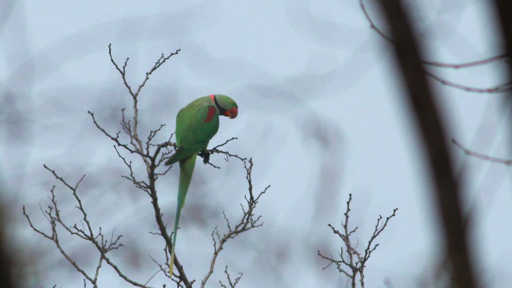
### Is the green parrot farther from the camera than the surface at column 437, row 156? Return JSON.
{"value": true}

### Tell me the distance between the green parrot @ column 196, row 142 and the surface at column 423, row 122. I need it in centimeters. Roughly is fine. Return JSON.
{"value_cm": 102}

### Q: distance between the surface at column 457, row 195 and the surface at column 438, row 166, in centimeters? Roughly is fine. Return JSON.
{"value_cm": 4}

### Compute the depth of the surface at column 423, row 122 in camera coordinates. I need it in centimeters. Roughly is fine. Return JSON.
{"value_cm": 90}

### What's the range from the camera to the surface at column 457, row 195, in centimeters? Roughly is fine. Return JSON.
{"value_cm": 89}

### What's the range from the camera to the surface at column 438, row 166, in centimeters? Roughly is fine. Return JSON.
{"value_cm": 89}

